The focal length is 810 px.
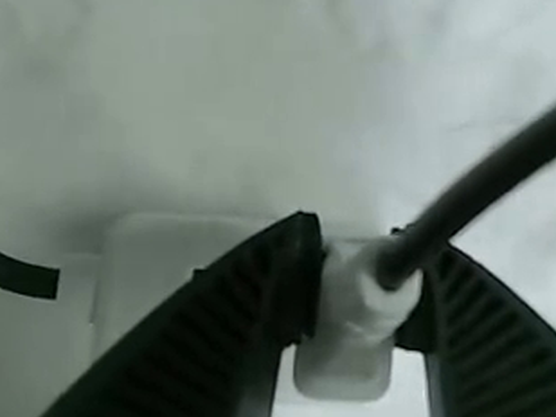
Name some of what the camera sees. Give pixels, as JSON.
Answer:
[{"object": "white outlet block", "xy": [155, 259]}, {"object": "white plug", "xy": [348, 331]}]

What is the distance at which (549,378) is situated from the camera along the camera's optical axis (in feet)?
0.320

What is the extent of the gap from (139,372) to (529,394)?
0.151ft

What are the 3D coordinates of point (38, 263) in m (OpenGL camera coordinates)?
(-0.045, -0.010, -0.162)

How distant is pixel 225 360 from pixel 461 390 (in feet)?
0.095

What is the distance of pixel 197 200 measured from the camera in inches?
6.10

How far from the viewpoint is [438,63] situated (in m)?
0.142

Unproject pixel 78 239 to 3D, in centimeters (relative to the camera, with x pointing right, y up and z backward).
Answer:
(-3.7, -0.6, -16.0)

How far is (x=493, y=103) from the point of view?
143 millimetres

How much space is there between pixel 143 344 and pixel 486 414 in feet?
0.139

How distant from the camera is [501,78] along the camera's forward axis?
0.465 ft

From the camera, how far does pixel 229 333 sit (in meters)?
0.108

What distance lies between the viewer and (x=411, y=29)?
140 millimetres

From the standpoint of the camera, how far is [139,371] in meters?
0.102
